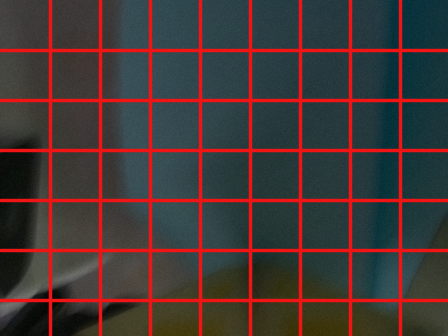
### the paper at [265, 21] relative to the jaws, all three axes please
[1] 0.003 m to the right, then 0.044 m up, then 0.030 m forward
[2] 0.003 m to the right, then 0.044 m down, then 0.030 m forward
1

